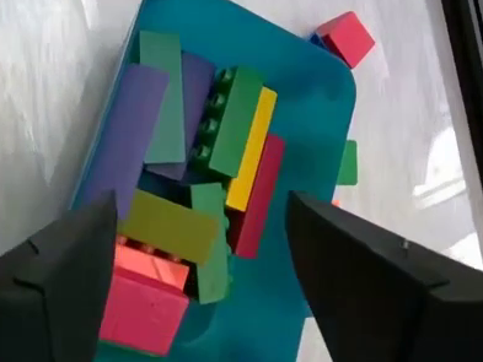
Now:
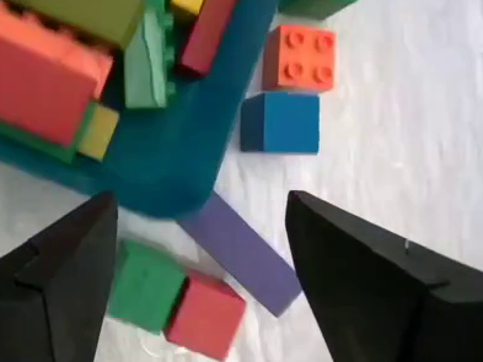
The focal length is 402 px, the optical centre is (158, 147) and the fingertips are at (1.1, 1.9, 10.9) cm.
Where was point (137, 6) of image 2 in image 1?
[211, 234]
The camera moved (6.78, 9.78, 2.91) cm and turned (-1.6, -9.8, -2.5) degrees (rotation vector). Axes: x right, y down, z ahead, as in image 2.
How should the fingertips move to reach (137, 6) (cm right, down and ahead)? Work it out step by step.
In image 1: (211, 234)
Lens distortion: small
With the camera's turn undone = (211, 234) rotated by (1.6, 9.8, 2.5) degrees = (279, 229)
Disparity in y = 229 - 6 = 223 px
Pixels from centre = 229 - 147 = 82 px
Depth = (focal length * move down - pixels from centre * move ahead) / disparity = (402 * 9.78 - 82 * 2.91) / 223 = (3931.56 - 238.62) / 223 = 3692.94 / 223 = 16.6 cm
Right of the camera = (x - centre x) * depth / focal length = (137 - 158) * 16.6 / 402 = -0.9 cm
Down from the camera = (y - centre y) * depth / focal length = (6 - 147) * 16.6 / 402 = -5.8 cm
From the fingertips = (right, down, depth) - fingertips = (-0.9, -5.8, 16.6) - (1.1, 1.9, 10.9) = (-2.0, -7.7, 5.7) cm
Would the fingertips close on that exact spot? no
